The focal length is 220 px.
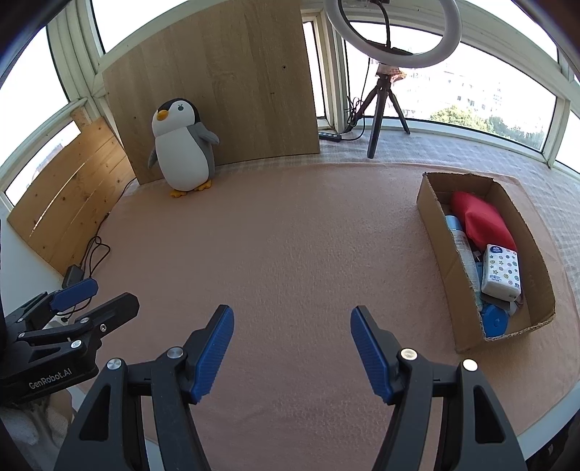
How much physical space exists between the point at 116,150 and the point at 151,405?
2.407 ft

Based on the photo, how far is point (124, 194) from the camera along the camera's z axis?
560 millimetres

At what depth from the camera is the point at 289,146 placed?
45.5cm

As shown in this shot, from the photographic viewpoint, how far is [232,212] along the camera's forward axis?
15.39 inches

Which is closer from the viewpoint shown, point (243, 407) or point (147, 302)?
point (243, 407)

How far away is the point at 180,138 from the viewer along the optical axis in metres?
0.36

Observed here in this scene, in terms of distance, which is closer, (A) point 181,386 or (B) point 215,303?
(A) point 181,386

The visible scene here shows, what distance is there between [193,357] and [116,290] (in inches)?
15.94

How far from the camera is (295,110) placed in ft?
1.29

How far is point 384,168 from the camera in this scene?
398mm

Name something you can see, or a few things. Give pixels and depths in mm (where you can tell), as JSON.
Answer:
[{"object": "box", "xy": [537, 253]}, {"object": "cloth", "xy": [290, 253], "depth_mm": 318}, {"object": "bag", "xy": [482, 221], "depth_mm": 223}, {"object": "tissue pack", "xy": [502, 269]}]

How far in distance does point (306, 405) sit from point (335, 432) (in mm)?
46

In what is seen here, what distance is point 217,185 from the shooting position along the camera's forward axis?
0.45 metres

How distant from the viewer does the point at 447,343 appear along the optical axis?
0.671ft

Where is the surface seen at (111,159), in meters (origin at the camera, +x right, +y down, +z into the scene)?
(-0.580, -0.301, 0.503)

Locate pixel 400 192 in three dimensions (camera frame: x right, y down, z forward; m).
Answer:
(0.191, -0.105, 0.353)

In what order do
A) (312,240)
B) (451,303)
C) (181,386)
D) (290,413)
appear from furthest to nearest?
(312,240)
(451,303)
(290,413)
(181,386)

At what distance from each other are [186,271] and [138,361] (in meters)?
0.17
